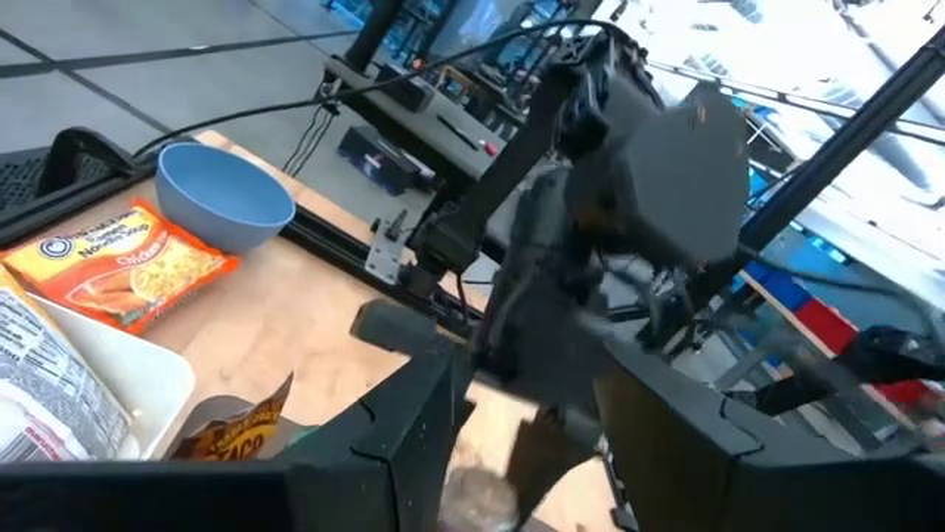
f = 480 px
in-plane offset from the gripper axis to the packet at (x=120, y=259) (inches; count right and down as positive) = [-12.7, 3.0]
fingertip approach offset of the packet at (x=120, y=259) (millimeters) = 295
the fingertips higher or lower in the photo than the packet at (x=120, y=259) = lower
